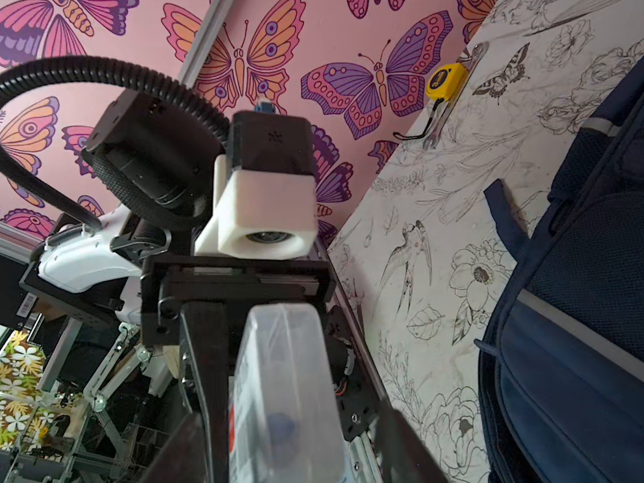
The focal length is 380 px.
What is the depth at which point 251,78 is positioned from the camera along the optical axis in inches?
26.19

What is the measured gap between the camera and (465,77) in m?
0.62

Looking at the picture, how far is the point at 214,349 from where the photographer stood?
0.17m

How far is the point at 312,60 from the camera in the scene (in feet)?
2.22

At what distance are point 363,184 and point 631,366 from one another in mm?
614

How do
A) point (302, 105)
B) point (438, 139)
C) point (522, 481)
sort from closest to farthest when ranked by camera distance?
point (522, 481) < point (438, 139) < point (302, 105)

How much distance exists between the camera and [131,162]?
0.20 metres

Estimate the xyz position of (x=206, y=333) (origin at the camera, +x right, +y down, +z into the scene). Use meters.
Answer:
(-0.053, 0.038, 0.171)

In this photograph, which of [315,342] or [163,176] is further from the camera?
[163,176]

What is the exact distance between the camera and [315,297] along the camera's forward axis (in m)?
0.22

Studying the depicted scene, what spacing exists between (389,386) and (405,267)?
0.508ft

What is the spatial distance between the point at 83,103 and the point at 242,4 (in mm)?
322

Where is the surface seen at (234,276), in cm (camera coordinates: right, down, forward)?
(-4.7, 1.7, 19.9)

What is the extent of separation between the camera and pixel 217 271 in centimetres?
20.6

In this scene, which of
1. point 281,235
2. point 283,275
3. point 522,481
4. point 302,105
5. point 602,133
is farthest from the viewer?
point 302,105

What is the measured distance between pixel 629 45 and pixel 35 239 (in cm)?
96.3

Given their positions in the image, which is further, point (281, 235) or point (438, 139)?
point (438, 139)

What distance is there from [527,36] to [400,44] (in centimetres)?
22.3

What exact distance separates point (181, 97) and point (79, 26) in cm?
60.2

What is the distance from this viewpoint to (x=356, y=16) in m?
0.66

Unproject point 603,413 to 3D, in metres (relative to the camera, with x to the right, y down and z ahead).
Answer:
(0.156, 0.089, 0.235)

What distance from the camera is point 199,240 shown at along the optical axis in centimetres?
19.3

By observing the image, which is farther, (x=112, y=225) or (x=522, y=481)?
(x=112, y=225)
